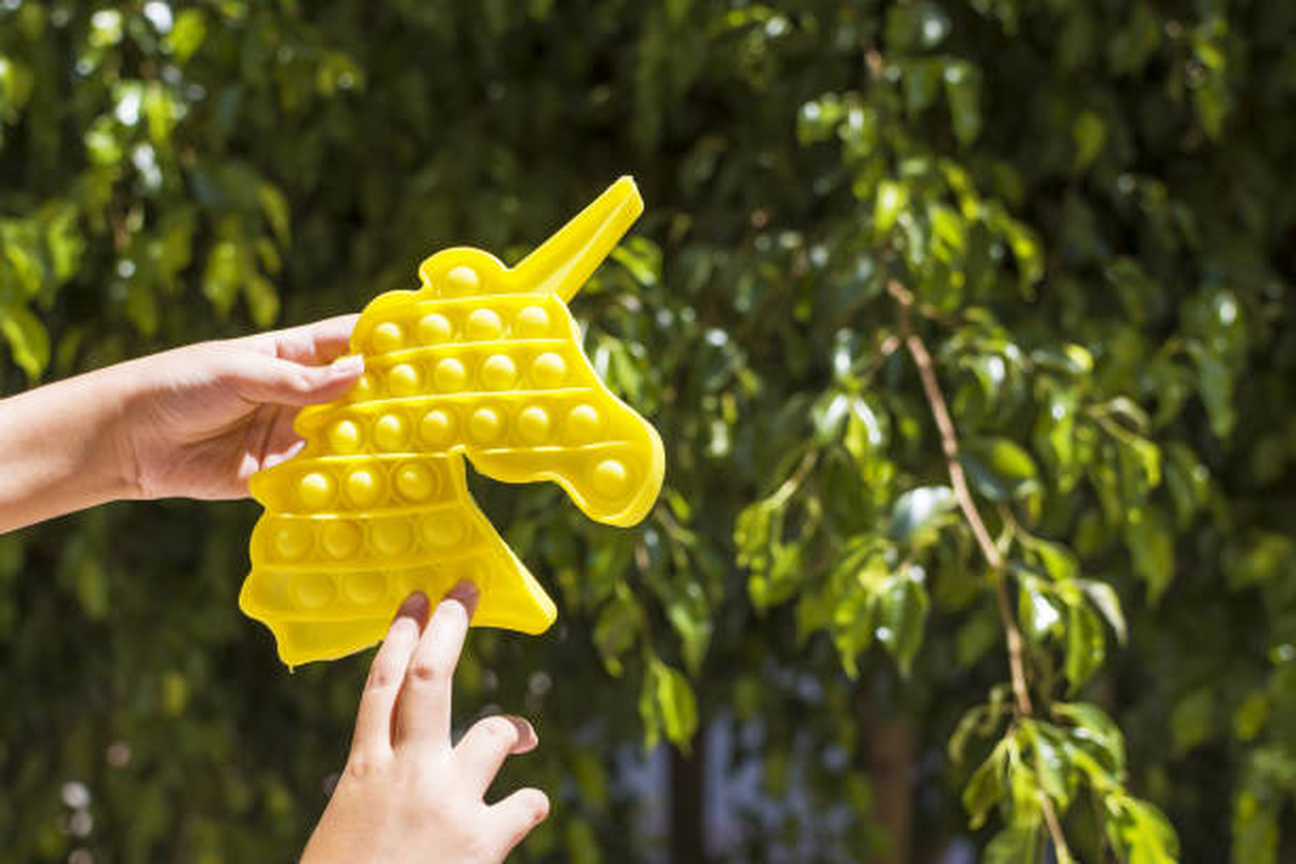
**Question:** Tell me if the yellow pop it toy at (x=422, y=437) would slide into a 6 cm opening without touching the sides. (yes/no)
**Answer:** no

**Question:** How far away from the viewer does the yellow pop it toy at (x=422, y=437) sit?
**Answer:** 75.7 cm

